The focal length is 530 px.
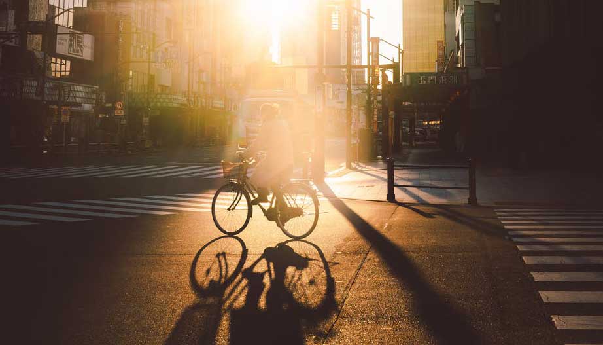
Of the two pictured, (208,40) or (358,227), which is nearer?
(358,227)

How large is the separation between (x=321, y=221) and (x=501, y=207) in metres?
4.64

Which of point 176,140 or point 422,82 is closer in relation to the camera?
point 422,82

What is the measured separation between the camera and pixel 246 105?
34.5 meters

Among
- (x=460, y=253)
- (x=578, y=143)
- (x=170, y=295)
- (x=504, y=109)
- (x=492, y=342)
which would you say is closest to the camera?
(x=492, y=342)

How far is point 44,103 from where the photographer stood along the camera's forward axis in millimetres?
40031

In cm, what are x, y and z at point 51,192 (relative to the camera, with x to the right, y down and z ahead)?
(-730, 57, 1540)

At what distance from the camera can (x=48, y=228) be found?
30.7 ft

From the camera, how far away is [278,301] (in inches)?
195

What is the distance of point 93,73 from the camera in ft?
167

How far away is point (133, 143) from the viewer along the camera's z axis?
40.9 metres

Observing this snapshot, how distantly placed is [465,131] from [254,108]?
13759mm

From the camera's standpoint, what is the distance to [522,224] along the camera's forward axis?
9508 millimetres

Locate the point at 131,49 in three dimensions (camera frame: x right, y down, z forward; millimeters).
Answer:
(-16951, -12234, 52531)

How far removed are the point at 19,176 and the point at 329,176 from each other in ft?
40.6

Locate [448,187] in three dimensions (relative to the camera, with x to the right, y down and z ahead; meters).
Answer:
(3.58, 0.37, 12.89)

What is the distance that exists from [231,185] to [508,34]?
24.2m

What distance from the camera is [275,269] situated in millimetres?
6258

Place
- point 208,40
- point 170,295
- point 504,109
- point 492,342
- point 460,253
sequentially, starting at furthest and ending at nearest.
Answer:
point 208,40, point 504,109, point 460,253, point 170,295, point 492,342

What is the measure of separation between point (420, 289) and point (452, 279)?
0.55 metres

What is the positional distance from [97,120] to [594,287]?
1898 inches

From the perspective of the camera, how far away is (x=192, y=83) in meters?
67.4

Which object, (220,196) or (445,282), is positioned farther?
(220,196)
